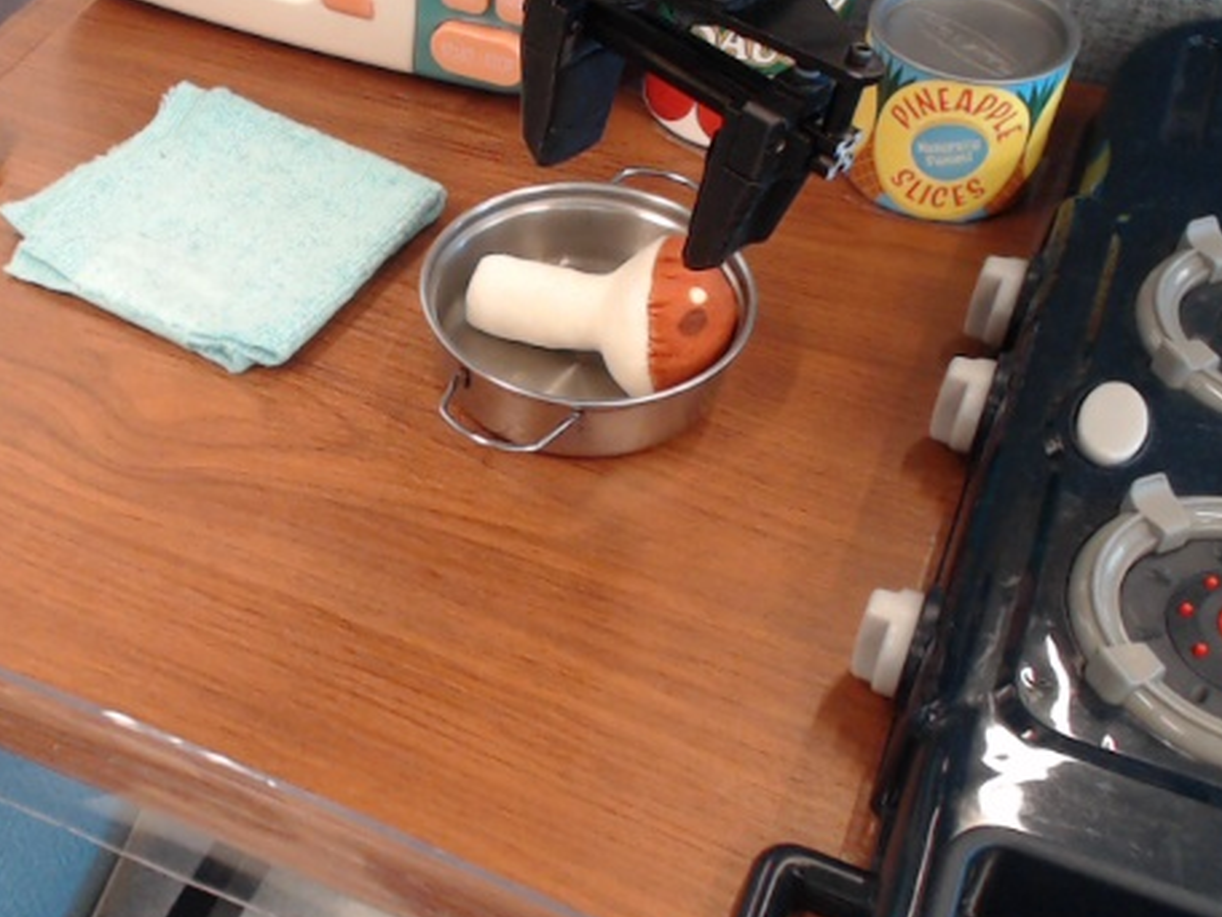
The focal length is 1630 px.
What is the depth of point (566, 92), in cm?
42.5
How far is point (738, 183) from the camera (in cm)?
38.6
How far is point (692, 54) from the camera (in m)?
0.394
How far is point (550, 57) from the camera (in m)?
0.414
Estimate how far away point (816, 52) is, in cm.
36.6
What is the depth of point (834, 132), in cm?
37.5
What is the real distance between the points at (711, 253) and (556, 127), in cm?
5.8
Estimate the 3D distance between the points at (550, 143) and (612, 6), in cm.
4.3
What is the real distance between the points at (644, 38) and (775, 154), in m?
0.049
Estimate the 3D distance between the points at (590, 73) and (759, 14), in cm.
6.3
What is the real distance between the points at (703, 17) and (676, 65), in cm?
2.2
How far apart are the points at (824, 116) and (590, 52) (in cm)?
7.8
